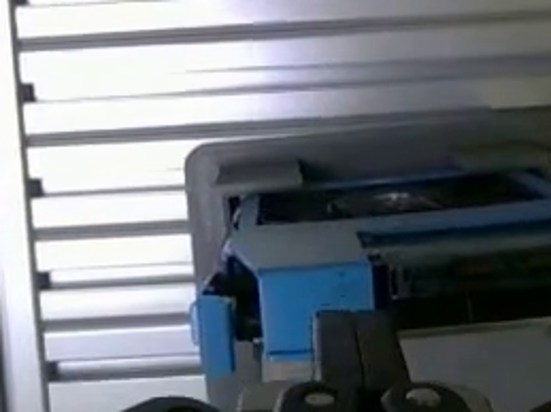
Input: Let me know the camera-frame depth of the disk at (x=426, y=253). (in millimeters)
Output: 209 mm.
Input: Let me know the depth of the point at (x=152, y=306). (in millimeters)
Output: 363 mm.
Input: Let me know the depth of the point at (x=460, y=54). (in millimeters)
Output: 340 mm.
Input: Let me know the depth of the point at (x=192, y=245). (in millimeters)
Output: 354 mm.
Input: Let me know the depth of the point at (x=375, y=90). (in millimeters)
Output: 343 mm.
